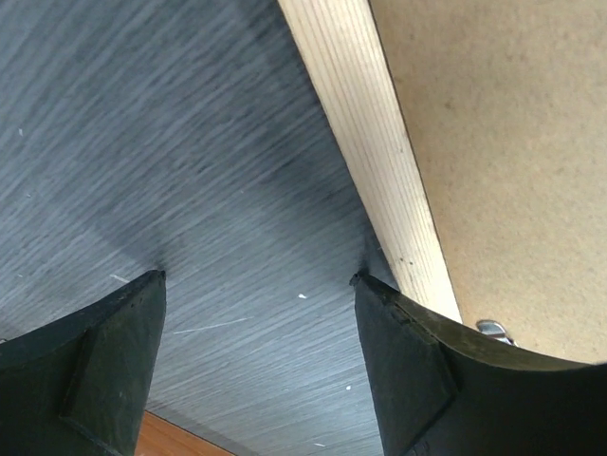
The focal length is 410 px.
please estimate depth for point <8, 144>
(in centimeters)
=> 11.0 cm
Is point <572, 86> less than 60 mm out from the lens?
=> no
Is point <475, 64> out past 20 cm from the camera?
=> no
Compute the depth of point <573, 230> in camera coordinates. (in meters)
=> 0.137 m
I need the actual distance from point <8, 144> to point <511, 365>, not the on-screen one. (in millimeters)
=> 134 mm
